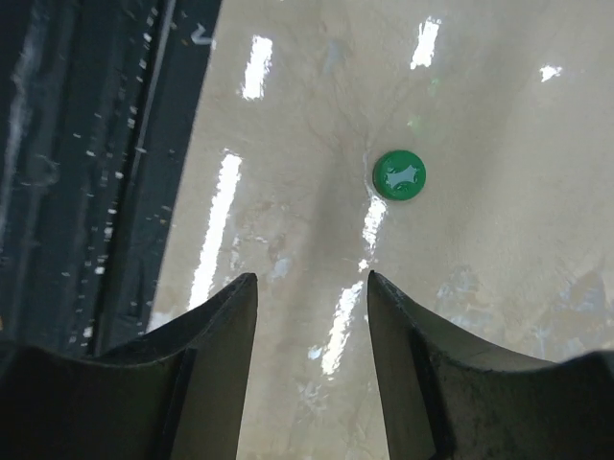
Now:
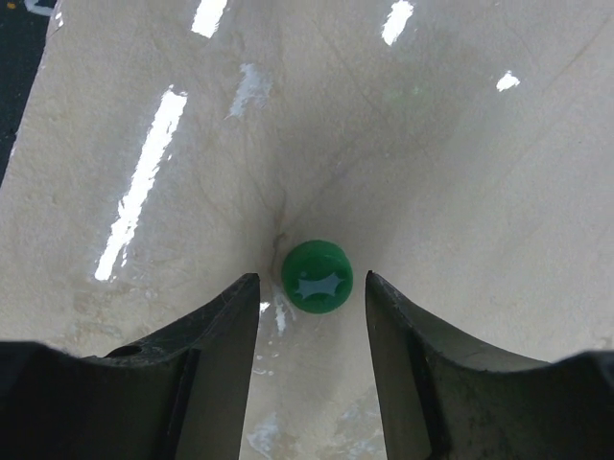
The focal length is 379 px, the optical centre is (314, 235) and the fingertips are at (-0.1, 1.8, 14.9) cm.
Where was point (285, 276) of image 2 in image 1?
[375, 177]
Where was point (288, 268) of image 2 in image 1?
[377, 172]
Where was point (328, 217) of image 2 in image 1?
[399, 133]
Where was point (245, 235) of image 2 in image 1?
[343, 155]
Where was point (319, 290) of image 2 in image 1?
[403, 179]
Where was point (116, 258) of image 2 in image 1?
[260, 184]
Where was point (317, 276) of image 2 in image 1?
[400, 169]
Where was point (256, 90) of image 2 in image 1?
[337, 55]
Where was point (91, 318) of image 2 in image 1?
[247, 231]
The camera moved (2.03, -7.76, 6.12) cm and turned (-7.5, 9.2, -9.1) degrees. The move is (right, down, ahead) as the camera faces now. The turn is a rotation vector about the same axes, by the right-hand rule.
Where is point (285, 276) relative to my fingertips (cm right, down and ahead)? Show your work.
In image 1: (375, 177)
Lens distortion: small
Without the rotation = (375, 177) rotated by (7.5, -9.2, 9.1) degrees = (327, 132)
Parallax in y = 132 - 276 = -144 px
Pixels from centre = 132 - 235 = -103 px
Depth = (focal length · move down - pixels from centre · move ahead) / parallax = (379 · (-7.76) - (-103) · 6.12) / (-144) = (-2941.04 - (-630.36)) / (-144) = -2310.68 / (-144) = 16.0 cm
Right of the camera = (x - centre x) · depth / focal length = (285 - 314) · 16.0 / 379 = -1.2 cm
Down from the camera = (y - centre y) · depth / focal length = (276 - 235) · 16.0 / 379 = 1.7 cm
From the fingertips = (right, down, depth) - fingertips = (-1.2, 1.7, 16.0) - (-0.1, 1.8, 14.9) = (-1.1, -0.1, 1.1) cm
Between the fingers? maybe
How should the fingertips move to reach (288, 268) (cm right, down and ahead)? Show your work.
In image 1: (377, 172)
Lens distortion: small
Without the rotation = (377, 172) rotated by (7.5, -9.2, 9.1) degrees = (330, 127)
Parallax in y = 127 - 268 = -141 px
Pixels from centre = 127 - 235 = -108 px
Depth = (focal length · move down - pixels from centre · move ahead) / parallax = (379 · (-7.76) - (-108) · 6.12) / (-141) = (-2941.04 - (-660.96)) / (-141) = -2280.08 / (-141) = 16.2 cm
Right of the camera = (x - centre x) · depth / focal length = (288 - 314) · 16.2 / 379 = -1.1 cm
Down from the camera = (y - centre y) · depth / focal length = (268 - 235) · 16.2 / 379 = 1.4 cm
From the fingertips = (right, down, depth) - fingertips = (-1.1, 1.4, 16.2) - (-0.1, 1.8, 14.9) = (-1.0, -0.4, 1.3) cm
Between the fingers? maybe
